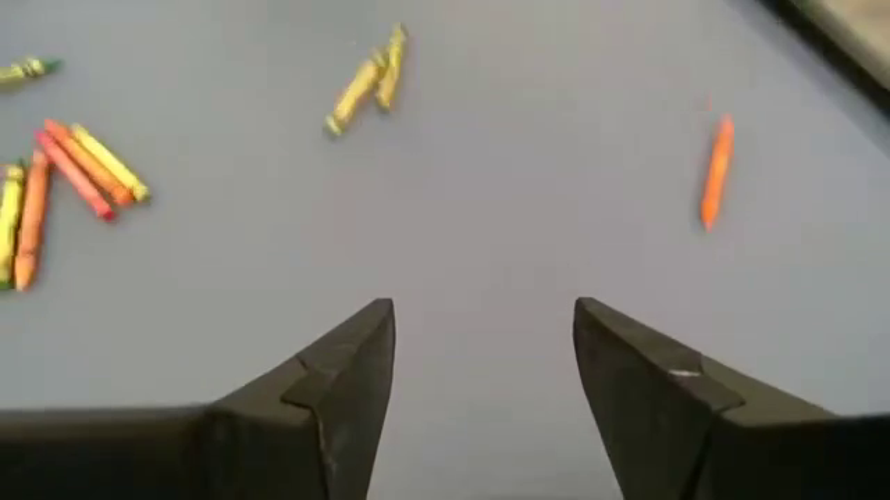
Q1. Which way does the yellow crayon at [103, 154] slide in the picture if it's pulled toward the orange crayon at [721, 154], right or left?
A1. Right.

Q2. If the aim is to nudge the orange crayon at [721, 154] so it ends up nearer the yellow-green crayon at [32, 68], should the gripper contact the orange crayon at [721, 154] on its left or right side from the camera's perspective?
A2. Right.

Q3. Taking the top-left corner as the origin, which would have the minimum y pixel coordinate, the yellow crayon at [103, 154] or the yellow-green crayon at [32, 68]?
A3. The yellow-green crayon.

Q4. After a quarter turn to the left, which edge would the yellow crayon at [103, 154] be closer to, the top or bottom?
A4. Bottom.

